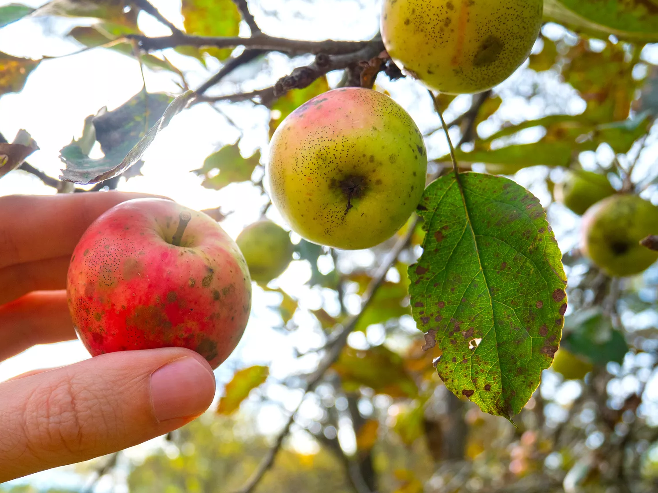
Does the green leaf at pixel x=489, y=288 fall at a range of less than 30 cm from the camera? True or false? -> true
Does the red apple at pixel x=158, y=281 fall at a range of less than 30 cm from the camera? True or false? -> true
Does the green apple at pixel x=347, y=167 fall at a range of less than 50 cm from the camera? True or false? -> true
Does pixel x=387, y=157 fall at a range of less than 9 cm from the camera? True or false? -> false
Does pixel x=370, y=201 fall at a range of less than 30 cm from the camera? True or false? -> true
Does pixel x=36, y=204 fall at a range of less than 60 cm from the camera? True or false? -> true
